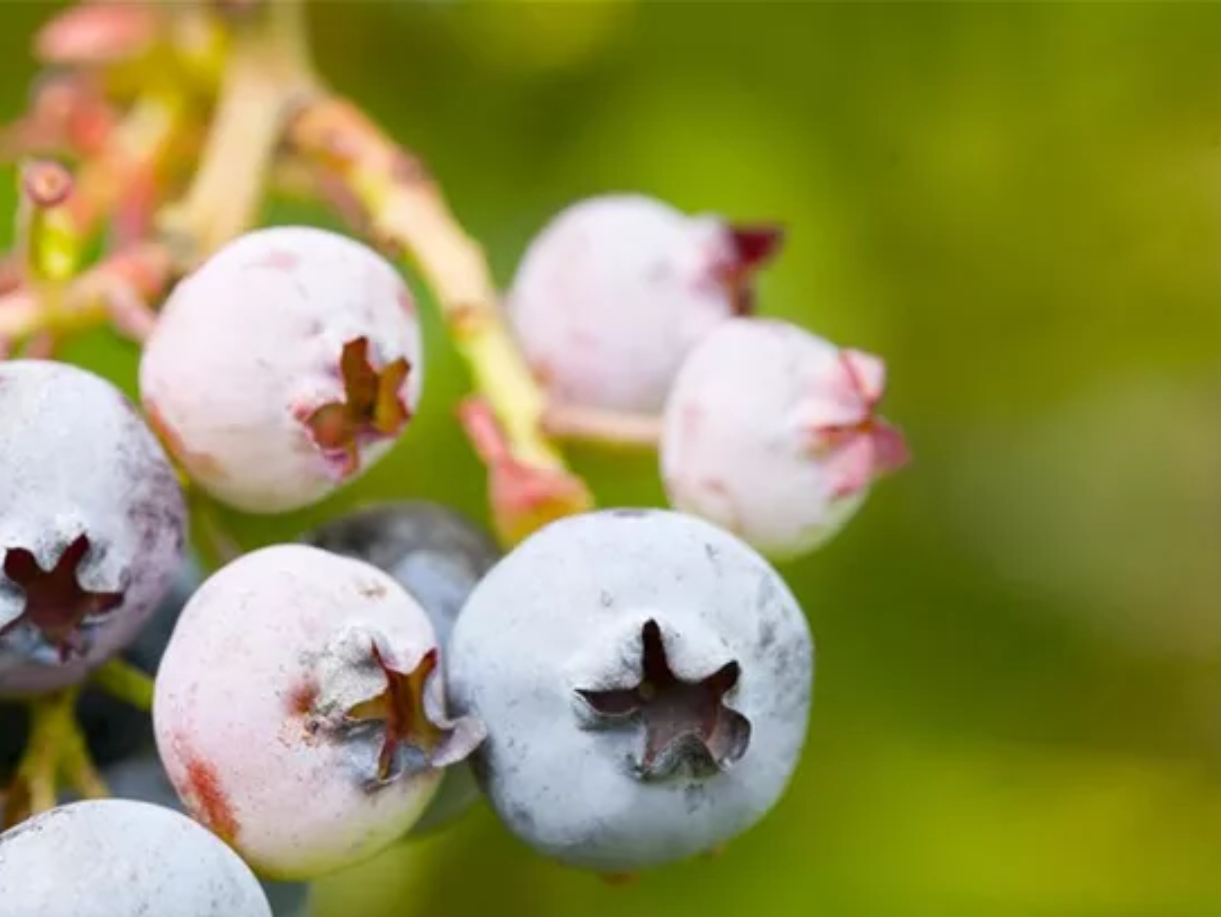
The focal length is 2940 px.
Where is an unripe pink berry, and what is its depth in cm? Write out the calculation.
Location: (305, 710)
Opposite edges: (271, 548), (339, 868)
Size in the image = √((339 - 271)² + (868 - 548)²) = 327 px
Real size ≈ 1.3 cm
Distance from the camera = focal length × real size / size in the image = 2940 × 1.3 / 327 = 11.7 cm
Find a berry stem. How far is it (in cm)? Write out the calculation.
Location: (456, 294)
Opposite edges: (330, 95), (573, 510)
Size in the image = √((573 - 330)² + (510 - 95)²) = 481 px
Real size ≈ 2.3 cm
Distance from the camera = focal length × real size / size in the image = 2940 × 2.3 / 481 = 14.1 cm
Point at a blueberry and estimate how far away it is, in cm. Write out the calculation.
Location: (634, 686)
Opposite edges: (629, 510), (638, 866)
Size in the image = √((638 - 629)² + (866 - 510)²) = 356 px
Real size ≈ 1.4 cm
Distance from the camera = focal length × real size / size in the image = 2940 × 1.4 / 356 = 11.6 cm
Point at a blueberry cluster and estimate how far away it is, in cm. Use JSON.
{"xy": [260, 670], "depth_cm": 11.4}
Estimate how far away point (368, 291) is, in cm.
12.2
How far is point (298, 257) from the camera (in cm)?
12.1
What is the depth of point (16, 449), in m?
0.12
